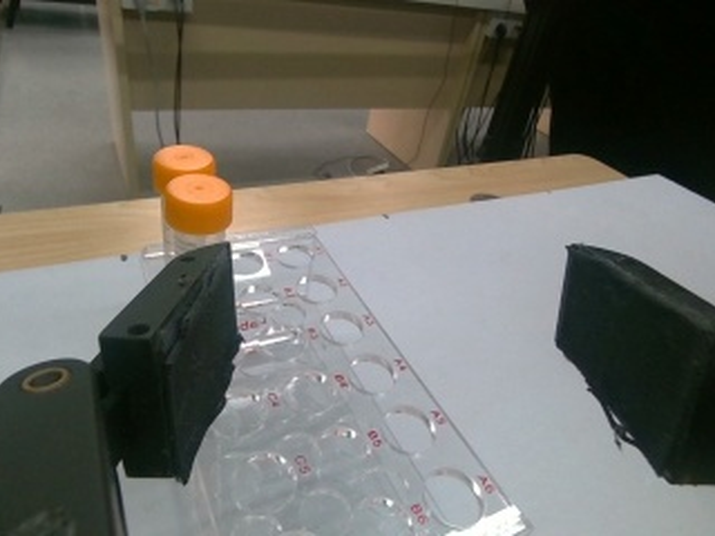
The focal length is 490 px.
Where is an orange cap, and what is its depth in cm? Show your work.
Pixel: (199, 195)
Endpoints: (164, 204), (231, 204)
Apparent size = 231 - 164 = 67 px
Physical size ~ 2.0 cm
Depth = focal length * physical size / apparent size = 490 * 2.0 / 67 = 14.6 cm
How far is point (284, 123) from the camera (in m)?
2.312
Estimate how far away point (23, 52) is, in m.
2.622
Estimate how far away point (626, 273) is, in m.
0.084
